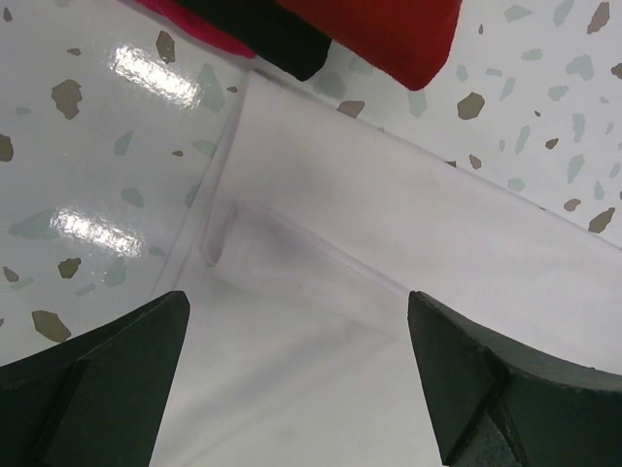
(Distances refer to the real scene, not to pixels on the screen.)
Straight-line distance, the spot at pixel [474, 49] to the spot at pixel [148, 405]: 23.5 cm.
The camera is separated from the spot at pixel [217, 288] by 21.0 cm.
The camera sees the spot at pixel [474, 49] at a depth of 21.5 cm.
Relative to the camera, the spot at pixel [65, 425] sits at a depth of 7.5 cm.
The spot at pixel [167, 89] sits 18.1 cm from the camera.
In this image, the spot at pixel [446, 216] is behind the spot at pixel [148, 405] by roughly 12.5 cm.
